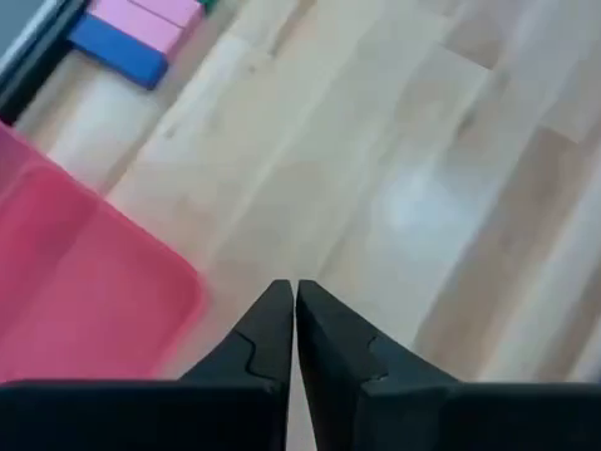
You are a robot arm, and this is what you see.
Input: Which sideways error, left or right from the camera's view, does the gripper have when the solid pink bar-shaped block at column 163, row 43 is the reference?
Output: right
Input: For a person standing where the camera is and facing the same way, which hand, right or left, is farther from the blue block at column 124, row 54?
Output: right
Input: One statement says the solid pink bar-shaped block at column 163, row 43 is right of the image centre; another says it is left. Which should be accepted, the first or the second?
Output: the second
